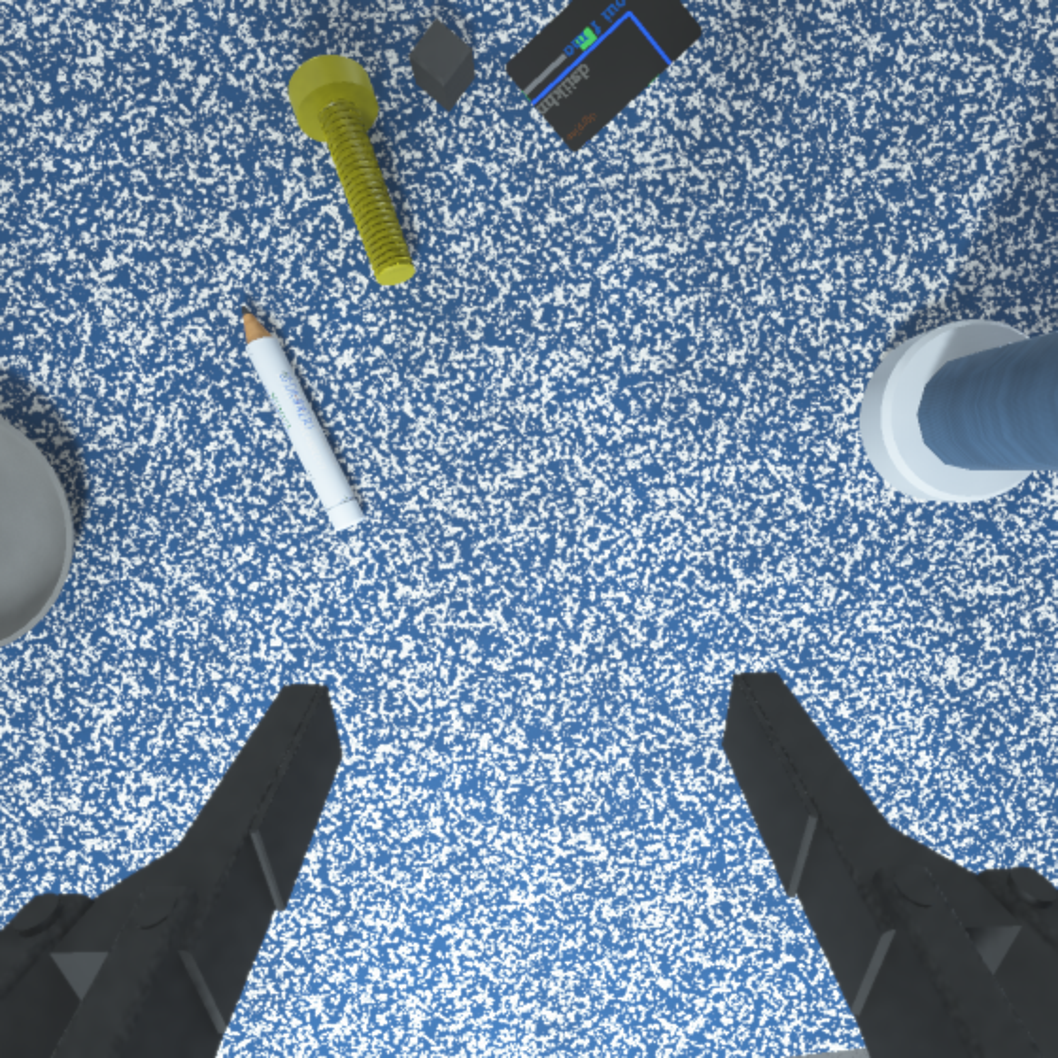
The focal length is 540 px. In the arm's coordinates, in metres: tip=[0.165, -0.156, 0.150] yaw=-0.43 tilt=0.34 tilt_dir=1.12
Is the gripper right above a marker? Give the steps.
Marker: pixel (301, 424)
Where the gripper would land: (526, 573)
Error right in the picture ≈ -0.110 m
Error up in the picture ≈ 0.081 m
Picture right, in the arm's axes = (cos(yaw), sin(yaw)) = (cos(-0.43), sin(-0.43)) = (0.909, -0.417)
Picture up, in the arm's axes = (-sin(yaw), cos(yaw)) = (0.417, 0.909)
Move = error right · picture right + error up · picture up = -0.110 · (0.909, -0.417) + 0.081 · (0.417, 0.909) = (-0.066, 0.119) m
Target = tip + move = (0.165, -0.156) + (-0.066, 0.119) = (0.099, -0.037) m
Distance to move = √((-0.066)² + 0.119²) = 0.136 m
Lined up (within 0.02 m)? 0.136 ≥ 0.02, so no
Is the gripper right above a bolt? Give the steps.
Bolt: pixel (341, 114)
Where the gripper would land: (526, 573)
Error right in the picture ≈ -0.080 m
Error up in the picture ≈ 0.217 m
Picture right, in the arm's axes = (cos(yaw), sin(yaw)) = (cos(-0.43), sin(-0.43)) = (0.909, -0.417)
Picture up, in the arm's axes = (-sin(yaw), cos(yaw)) = (0.417, 0.909)
Move = error right · picture right + error up · picture up = -0.080 · (0.909, -0.417) + 0.217 · (0.417, 0.909) = (0.018, 0.231) m
Target = tip + move = (0.165, -0.156) + (0.018, 0.231) = (0.183, 0.075) m
Distance to move = √(0.018² + 0.231²) = 0.232 m
Lined up (within 0.02 m)? 0.232 ≥ 0.02, so no
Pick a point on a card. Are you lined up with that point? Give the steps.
Card: pixel (599, 61)
Where the gripper would land: (526, 573)
Error right in the picture ≈ 0.042 m
Error up in the picture ≈ 0.256 m
Picture right, in the arm's axes = (cos(yaw), sin(yaw)) = (cos(-0.43), sin(-0.43)) = (0.909, -0.417)
Picture up, in the arm's axes = (-sin(yaw), cos(yaw)) = (0.417, 0.909)
Move = error right · picture right + error up · picture up = 0.042 · (0.909, -0.417) + 0.256 · (0.417, 0.909) = (0.145, 0.215) m
Target = tip + move = (0.165, -0.156) + (0.145, 0.215) = (0.310, 0.059) m
Distance to move = √(0.145² + 0.215²) = 0.259 m
Lined up (within 0.02 m)? 0.259 ≥ 0.02, so no
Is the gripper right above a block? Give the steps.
Block: pixel (443, 65)
Where the gripper would land: (526, 573)
Error right in the picture ≈ -0.033 m
Error up in the picture ≈ 0.241 m
Picture right, in the arm's axes = (cos(yaw), sin(yaw)) = (cos(-0.43), sin(-0.43)) = (0.909, -0.417)
Picture up, in the arm's axes = (-sin(yaw), cos(yaw)) = (0.417, 0.909)
Move = error right · picture right + error up · picture up = -0.033 · (0.909, -0.417) + 0.241 · (0.417, 0.909) = (0.070, 0.233) m
Target = tip + move = (0.165, -0.156) + (0.070, 0.233) = (0.235, 0.077) m
Distance to move = √(0.070² + 0.233²) = 0.243 m
Lined up (within 0.02 m)? 0.243 ≥ 0.02, so no
